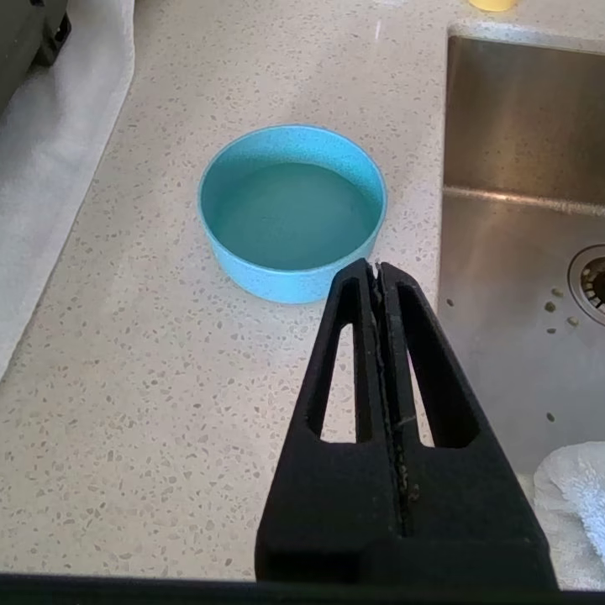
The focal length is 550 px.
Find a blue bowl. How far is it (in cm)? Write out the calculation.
Position in the image: (292, 200)
Edges: (225, 271), (354, 142)
Size in pixels = sqrt((354 - 225)^2 + (271 - 142)^2) = 182 px
Actual size ≈ 11.9 cm
Depth = focal length * actual size / size in pixels = 550 * 11.9 / 182 = 36.0 cm
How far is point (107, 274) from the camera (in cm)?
35.3
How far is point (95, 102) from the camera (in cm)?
42.1
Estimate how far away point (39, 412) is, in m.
0.310
